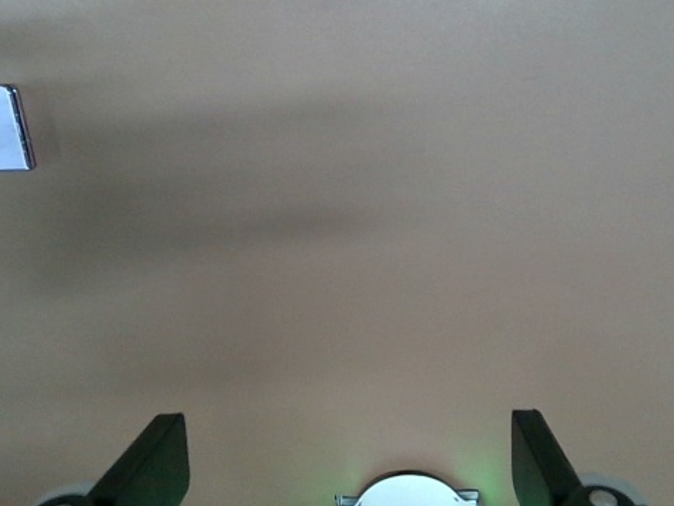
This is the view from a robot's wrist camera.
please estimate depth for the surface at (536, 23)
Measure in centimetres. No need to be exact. 49 centimetres
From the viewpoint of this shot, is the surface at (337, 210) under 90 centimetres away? yes
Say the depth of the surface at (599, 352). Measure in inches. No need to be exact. 25 inches
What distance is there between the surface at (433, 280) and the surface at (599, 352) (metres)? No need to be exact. 0.22 metres
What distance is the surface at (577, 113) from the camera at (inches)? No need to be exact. 21 inches
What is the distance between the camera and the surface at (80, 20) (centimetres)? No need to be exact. 54 centimetres
